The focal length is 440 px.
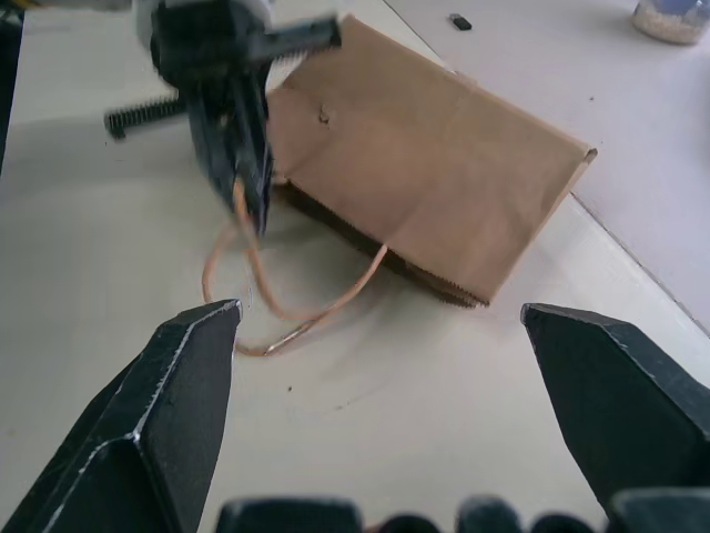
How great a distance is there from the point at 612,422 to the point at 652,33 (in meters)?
0.562

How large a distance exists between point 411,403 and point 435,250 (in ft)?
0.282

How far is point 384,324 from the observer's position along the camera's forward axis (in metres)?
0.249

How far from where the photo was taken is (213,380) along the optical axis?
0.083 m

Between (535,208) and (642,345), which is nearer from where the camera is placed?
(642,345)

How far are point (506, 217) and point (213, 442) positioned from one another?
0.720 ft

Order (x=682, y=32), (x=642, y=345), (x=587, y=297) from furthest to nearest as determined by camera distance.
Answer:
(x=682, y=32) > (x=587, y=297) > (x=642, y=345)

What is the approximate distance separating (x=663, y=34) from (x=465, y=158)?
14.62 inches

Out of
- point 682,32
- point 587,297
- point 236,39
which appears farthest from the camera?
point 682,32

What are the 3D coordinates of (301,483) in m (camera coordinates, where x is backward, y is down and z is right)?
(-0.198, 0.099, -0.022)

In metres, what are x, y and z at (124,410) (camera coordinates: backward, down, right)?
(-0.060, 0.020, -0.031)

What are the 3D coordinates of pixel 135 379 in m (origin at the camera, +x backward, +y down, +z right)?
(-0.065, 0.017, -0.032)

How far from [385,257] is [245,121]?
4.58 inches

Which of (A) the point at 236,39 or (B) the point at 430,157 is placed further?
(B) the point at 430,157

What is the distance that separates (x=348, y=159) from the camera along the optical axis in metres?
0.279

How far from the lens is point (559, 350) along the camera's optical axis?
0.087m

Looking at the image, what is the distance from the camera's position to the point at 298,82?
0.994 feet

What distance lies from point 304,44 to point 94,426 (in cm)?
20.2

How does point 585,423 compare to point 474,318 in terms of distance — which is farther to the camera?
point 474,318

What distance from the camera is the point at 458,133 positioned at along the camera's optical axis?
0.278 metres

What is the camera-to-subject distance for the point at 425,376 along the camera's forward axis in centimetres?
23.2

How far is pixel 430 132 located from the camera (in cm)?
28.1

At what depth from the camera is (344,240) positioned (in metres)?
0.282
